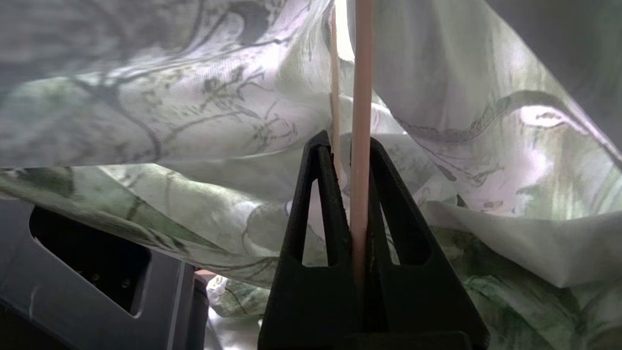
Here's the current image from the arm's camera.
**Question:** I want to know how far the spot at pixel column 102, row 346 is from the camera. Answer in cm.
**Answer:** Roughly 27.7 centimetres from the viewpoint.

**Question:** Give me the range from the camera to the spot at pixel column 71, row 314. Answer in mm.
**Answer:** 251 millimetres or so.

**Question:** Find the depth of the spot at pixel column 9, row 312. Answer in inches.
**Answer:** Depth: 8.3 inches.

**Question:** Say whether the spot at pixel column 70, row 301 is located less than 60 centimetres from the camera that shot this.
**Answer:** Yep

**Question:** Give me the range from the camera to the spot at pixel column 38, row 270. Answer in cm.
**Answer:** It's 22.9 centimetres away.

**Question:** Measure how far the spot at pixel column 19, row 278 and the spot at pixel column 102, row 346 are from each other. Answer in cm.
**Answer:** Just about 9.0 centimetres.

